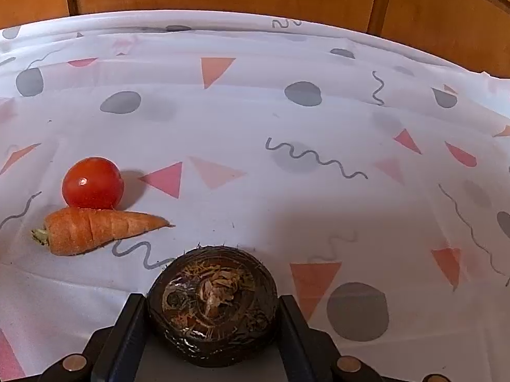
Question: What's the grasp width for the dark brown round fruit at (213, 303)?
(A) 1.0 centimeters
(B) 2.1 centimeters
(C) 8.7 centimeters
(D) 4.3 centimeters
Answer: D

